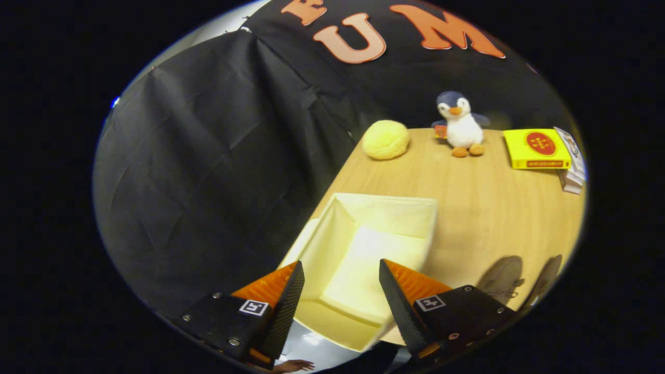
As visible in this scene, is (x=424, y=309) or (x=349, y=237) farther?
(x=349, y=237)

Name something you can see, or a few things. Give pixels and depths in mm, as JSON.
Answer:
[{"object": "bench", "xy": [483, 218], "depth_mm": 276}]

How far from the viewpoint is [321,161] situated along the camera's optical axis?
3.366ft

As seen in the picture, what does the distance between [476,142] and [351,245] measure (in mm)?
481

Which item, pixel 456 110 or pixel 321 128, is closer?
pixel 456 110

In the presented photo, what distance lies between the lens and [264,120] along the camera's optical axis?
709mm

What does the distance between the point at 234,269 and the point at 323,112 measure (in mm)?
1063

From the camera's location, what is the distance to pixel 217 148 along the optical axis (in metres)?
0.57

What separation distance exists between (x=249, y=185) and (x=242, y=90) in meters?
0.55

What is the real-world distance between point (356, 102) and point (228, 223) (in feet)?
3.17

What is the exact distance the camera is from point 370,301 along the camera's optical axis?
0.27 m

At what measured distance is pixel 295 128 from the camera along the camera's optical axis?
0.86m

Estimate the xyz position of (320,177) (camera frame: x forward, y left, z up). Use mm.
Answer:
(1073, 111, 115)

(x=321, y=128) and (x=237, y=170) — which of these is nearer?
(x=237, y=170)

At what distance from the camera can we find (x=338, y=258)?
33.9 centimetres

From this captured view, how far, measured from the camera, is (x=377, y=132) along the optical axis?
1.632 feet

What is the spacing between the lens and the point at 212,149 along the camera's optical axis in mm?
549

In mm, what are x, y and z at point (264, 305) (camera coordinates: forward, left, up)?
(66, 40, -70)
